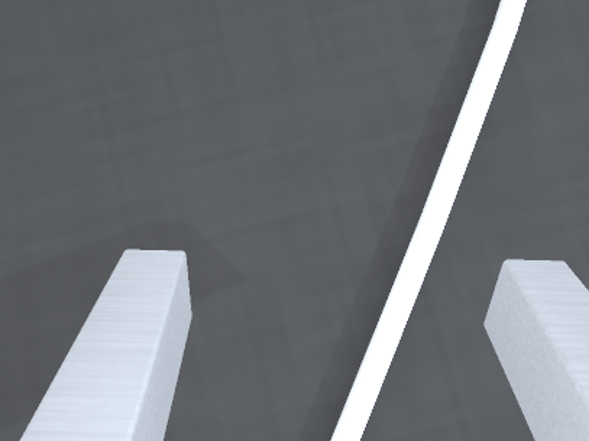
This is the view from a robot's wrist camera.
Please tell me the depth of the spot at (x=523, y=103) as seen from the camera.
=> 12.7 centimetres
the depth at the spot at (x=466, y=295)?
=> 12.4 centimetres
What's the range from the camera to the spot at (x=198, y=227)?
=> 12.6 centimetres
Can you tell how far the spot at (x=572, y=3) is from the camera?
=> 12.9 centimetres
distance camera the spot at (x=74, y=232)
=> 12.6 centimetres
